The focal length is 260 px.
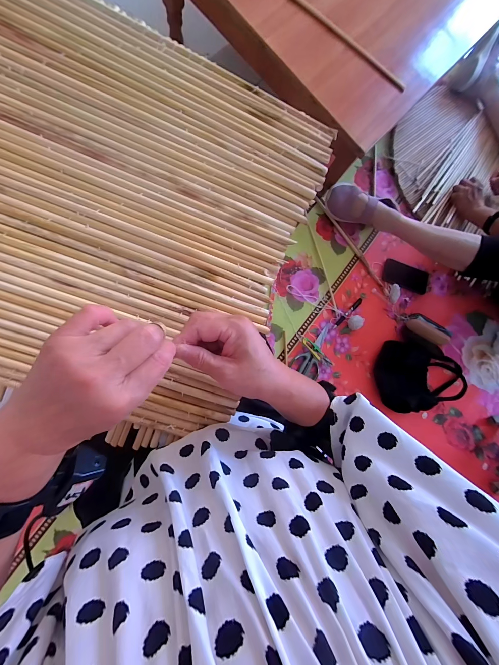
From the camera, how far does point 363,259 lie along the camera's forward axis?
833mm

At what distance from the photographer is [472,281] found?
0.852m

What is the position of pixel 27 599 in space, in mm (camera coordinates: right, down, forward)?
(-183, 220, 217)

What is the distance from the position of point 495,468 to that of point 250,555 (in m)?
1.147

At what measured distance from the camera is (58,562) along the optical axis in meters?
0.242

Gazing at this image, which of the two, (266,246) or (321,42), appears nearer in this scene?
(266,246)

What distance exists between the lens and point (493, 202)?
2.892 feet

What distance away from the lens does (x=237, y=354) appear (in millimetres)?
247

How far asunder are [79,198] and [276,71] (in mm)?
628

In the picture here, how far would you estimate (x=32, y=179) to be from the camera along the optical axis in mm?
286

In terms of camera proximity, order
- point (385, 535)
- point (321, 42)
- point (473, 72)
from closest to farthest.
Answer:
point (385, 535) < point (321, 42) < point (473, 72)

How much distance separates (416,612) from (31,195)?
475mm

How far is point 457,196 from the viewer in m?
0.848

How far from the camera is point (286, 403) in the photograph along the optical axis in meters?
0.268

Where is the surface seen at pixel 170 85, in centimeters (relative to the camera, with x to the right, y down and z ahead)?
(-9.2, -28.8, 30.7)

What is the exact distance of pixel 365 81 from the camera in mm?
620

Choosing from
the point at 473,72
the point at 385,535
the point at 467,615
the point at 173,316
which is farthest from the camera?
the point at 473,72

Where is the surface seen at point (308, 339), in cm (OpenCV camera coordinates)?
(17.6, 2.0, 78.9)

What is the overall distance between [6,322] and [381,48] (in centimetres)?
95.3

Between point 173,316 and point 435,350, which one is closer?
point 173,316

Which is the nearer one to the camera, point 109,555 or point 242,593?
point 242,593

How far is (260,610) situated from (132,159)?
16.27 inches

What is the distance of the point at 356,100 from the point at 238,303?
0.644 m
